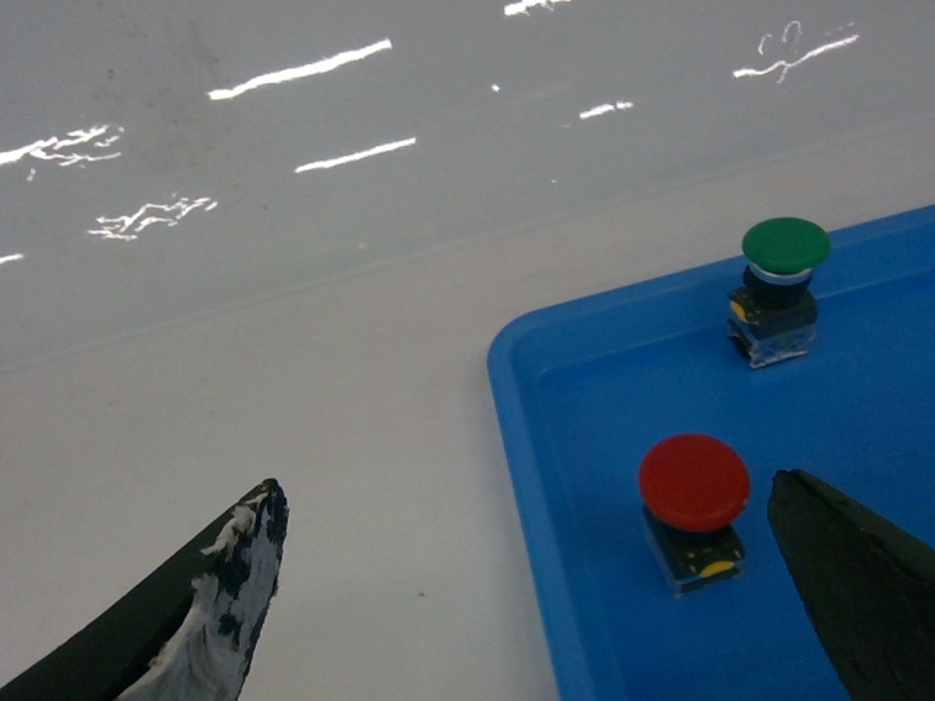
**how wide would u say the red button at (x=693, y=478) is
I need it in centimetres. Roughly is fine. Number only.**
4

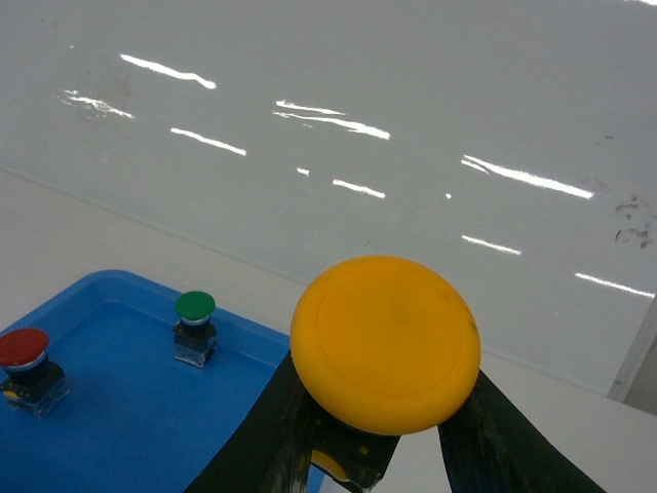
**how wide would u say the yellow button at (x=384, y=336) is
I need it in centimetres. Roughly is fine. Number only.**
3

